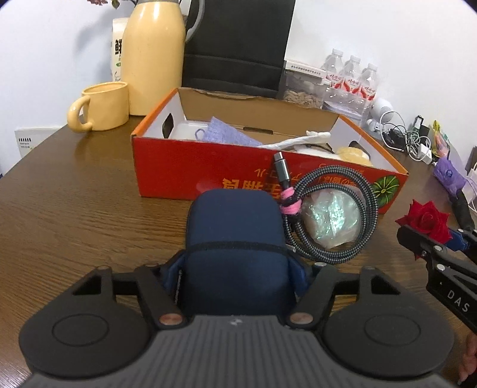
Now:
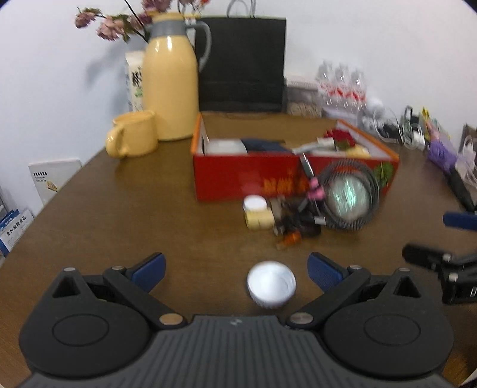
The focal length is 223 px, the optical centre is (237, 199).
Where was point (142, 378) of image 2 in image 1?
on the gripper
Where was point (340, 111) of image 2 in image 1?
[343, 107]
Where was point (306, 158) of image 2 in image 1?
[283, 157]
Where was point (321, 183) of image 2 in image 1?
[299, 194]
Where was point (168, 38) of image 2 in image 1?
[156, 3]
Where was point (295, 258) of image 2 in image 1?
hidden
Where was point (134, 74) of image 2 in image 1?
[118, 41]
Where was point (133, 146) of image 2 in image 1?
[98, 119]
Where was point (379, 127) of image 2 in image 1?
[384, 132]
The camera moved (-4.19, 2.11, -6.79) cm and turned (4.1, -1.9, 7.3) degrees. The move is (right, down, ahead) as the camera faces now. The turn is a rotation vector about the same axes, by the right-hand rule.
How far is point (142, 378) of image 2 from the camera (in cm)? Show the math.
Match in image 1: it moves with the camera, so can't triangulate
Depth by eye ≈ 3.4 cm
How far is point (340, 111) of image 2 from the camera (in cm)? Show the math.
Match in image 1: (343, 107)
Lens distortion: too large to triangulate
Depth by eye ≈ 61.6 cm
